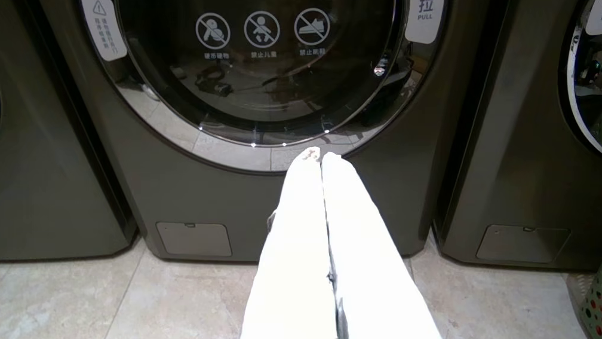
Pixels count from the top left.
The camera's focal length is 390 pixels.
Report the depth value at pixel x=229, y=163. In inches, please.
28.5 in

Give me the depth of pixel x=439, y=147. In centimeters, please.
74.2 cm

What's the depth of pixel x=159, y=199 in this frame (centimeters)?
80.5 cm

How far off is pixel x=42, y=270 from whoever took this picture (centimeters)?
93.5 cm

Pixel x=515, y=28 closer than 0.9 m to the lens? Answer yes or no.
yes

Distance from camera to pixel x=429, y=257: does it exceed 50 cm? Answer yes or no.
yes

